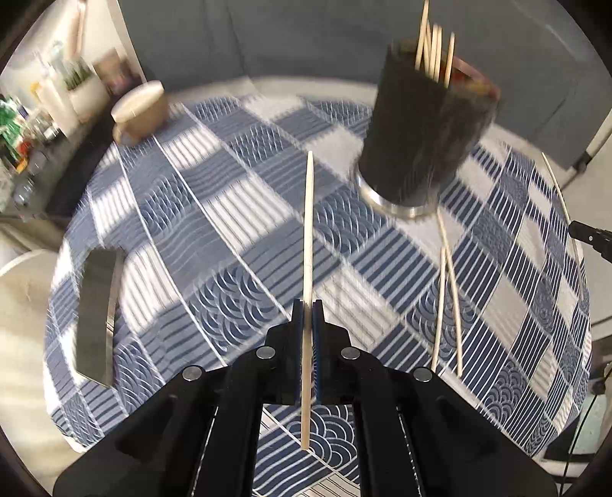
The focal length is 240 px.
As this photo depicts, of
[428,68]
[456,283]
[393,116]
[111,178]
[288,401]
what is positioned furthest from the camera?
[111,178]

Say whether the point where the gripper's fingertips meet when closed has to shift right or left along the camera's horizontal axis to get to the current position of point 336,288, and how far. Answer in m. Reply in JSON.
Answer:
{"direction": "right", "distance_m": 0.029}

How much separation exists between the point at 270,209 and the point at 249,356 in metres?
0.189

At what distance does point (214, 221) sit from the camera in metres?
0.240

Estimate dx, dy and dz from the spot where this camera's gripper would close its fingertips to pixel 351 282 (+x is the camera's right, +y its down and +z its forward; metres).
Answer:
(0.044, -0.003, 0.087)

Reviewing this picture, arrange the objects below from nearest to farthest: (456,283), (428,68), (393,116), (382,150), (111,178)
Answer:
(428,68) → (393,116) → (382,150) → (456,283) → (111,178)

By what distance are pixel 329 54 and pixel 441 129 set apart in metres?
0.307

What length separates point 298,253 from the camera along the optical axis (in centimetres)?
22.8

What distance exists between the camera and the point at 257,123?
307 mm

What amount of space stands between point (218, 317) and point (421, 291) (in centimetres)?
19.9

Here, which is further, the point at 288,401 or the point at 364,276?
the point at 364,276

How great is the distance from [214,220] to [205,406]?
20.9 cm

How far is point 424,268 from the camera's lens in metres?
0.224

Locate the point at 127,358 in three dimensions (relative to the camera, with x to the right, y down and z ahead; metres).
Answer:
(-0.187, 0.115, 0.174)

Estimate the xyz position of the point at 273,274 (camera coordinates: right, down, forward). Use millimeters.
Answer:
(-30, 24, 218)

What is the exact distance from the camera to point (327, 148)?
11.29 inches

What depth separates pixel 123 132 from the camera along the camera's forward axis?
0.253 metres

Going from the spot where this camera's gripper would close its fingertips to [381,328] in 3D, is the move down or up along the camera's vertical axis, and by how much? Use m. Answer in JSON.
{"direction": "down", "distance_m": 0.039}

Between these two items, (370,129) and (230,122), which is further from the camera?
(230,122)

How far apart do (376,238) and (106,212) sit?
36.1 centimetres

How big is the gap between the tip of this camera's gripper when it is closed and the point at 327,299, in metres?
0.083

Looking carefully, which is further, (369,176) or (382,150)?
(369,176)

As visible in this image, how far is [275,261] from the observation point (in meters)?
0.224

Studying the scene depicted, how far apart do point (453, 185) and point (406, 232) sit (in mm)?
122

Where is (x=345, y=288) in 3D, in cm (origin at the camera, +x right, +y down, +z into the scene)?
(3.7, 3.7, 21.5)

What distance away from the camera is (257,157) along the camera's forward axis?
27.8 centimetres

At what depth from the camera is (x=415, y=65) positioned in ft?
0.372
